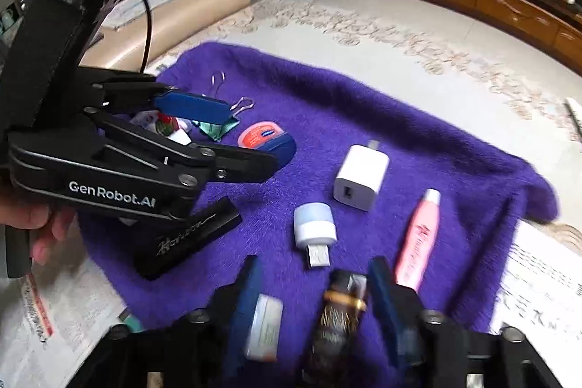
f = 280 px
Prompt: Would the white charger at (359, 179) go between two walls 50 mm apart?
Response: yes

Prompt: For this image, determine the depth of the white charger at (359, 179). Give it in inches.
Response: 6.3 in

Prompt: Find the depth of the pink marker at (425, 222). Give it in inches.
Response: 6.3 in

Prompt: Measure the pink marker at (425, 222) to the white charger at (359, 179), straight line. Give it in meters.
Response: 0.048 m

